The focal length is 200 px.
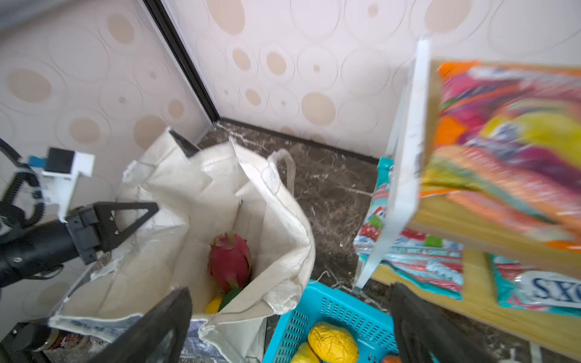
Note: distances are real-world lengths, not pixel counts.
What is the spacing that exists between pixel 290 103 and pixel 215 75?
10.77 inches

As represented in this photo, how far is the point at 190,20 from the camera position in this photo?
54.6cm

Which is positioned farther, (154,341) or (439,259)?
(439,259)

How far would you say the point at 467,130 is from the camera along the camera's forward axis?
0.476ft

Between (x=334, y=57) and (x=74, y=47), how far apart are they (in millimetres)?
567

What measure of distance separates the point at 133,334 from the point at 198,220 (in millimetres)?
374

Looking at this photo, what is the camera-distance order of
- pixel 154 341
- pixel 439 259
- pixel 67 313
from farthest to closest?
pixel 439 259 > pixel 67 313 > pixel 154 341

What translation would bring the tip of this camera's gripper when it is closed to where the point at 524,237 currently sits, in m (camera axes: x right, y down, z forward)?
(0.145, -0.017, 0.030)

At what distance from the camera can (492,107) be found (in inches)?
5.95

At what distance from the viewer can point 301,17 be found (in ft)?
1.370

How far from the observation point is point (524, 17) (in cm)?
28.5

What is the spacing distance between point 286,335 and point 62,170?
1.262 feet

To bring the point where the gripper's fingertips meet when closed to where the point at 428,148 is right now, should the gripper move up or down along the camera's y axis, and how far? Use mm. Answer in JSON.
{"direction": "up", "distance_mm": 72}

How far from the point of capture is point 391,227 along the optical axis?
0.147 metres

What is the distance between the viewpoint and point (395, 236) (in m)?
0.155

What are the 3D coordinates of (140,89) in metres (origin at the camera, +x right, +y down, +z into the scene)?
(-0.425, -0.240, 0.574)

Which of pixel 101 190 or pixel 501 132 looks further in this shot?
pixel 101 190

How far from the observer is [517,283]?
23.6cm

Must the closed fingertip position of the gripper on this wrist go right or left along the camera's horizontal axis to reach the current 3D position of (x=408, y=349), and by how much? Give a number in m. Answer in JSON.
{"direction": "right", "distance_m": 0.048}

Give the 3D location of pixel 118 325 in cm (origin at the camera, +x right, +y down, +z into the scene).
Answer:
(-17.8, 14.1, 20.9)

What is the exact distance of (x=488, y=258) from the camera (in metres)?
0.268

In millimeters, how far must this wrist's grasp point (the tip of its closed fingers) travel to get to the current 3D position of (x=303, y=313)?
321

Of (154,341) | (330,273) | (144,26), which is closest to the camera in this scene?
(154,341)

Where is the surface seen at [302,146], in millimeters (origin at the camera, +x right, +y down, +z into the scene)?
(38, -98, 642)

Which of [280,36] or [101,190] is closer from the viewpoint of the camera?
[280,36]

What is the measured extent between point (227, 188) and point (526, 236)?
0.439 m

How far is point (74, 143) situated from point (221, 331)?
0.566m
